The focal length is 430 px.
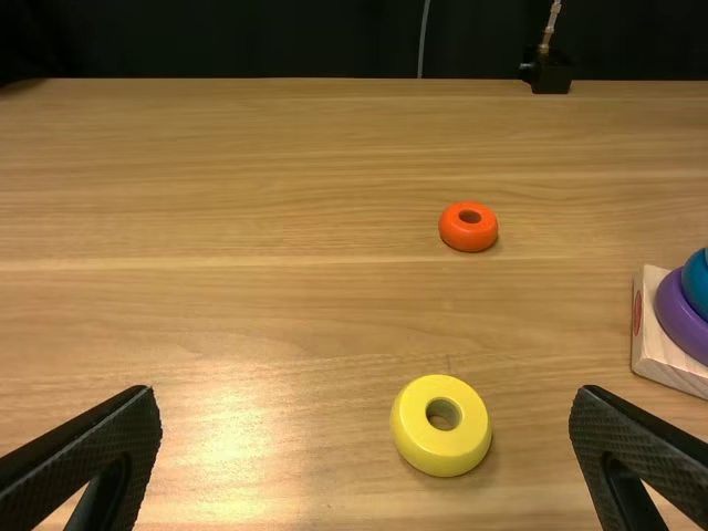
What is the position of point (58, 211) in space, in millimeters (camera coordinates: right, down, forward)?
(-244, -42, 349)

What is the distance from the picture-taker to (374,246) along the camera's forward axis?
324mm

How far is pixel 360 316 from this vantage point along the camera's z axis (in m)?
0.274

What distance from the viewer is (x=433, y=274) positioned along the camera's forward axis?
0.995 feet

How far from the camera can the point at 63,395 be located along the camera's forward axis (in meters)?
0.231

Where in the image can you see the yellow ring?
(441, 425)

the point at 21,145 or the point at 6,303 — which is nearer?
the point at 6,303

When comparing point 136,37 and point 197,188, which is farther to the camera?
point 136,37

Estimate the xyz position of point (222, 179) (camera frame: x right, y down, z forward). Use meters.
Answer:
(-0.121, -0.075, 0.386)

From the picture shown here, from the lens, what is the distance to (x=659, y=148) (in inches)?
17.45

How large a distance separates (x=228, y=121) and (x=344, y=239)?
0.781 feet

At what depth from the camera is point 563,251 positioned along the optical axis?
0.323 metres

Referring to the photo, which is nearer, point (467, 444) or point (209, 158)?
point (467, 444)

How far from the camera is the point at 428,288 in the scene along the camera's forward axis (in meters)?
0.293

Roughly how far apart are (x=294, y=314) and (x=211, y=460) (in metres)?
0.097

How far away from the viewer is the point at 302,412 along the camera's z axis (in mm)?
226

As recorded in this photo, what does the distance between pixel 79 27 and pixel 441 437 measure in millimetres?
657

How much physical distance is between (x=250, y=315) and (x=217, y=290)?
3.4 cm
